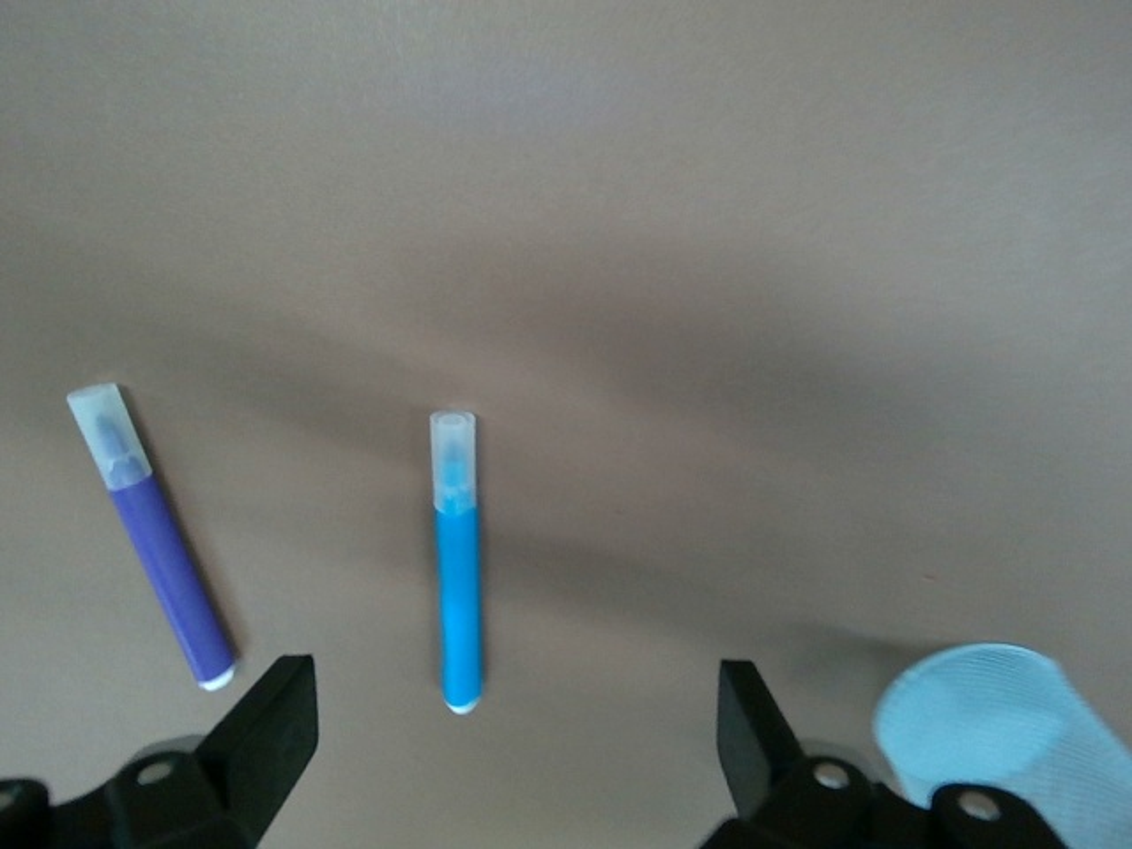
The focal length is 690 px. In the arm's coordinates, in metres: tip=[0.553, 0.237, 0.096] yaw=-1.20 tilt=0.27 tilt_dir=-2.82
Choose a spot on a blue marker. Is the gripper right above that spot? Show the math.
Blue marker: pixel (96, 405)
Going straight down, the gripper lands at: (541, 487)
Offset right in the image ~ -0.154 m
Offset up in the image ~ 0.036 m
Image right, in the arm's axes = (cos(yaw), sin(yaw)) = (cos(-1.20), sin(-1.20)) = (0.362, -0.932)
Image up, in the arm's axes = (-sin(yaw), cos(yaw)) = (0.932, 0.362)
Move = offset right * image right + offset up * image up = -0.154 * (0.362, -0.932) + 0.036 * (0.932, 0.362) = (-0.022, 0.157) m
New position = tip + move = (0.553, 0.237) + (-0.022, 0.157) = (0.531, 0.394) m
Length of the move = sqrt((-0.022)**2 + 0.157**2) = 0.159 m
Lined up (within 0.02 m)? 0.159 >= 0.02, so no
